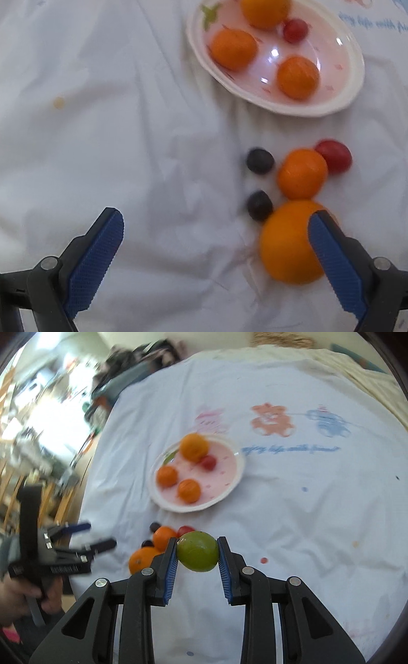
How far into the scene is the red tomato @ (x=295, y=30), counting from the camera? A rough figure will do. 23cm, roughly.
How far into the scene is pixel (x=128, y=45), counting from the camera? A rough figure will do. 21cm, roughly.
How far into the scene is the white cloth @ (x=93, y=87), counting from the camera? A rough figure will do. 19cm, roughly.
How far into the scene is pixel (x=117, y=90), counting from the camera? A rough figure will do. 20cm, roughly.
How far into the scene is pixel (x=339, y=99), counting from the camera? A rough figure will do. 21cm, roughly.
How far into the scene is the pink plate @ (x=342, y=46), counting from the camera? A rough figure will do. 24cm, roughly.
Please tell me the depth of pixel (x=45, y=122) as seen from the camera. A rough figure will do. Looks like 18cm.
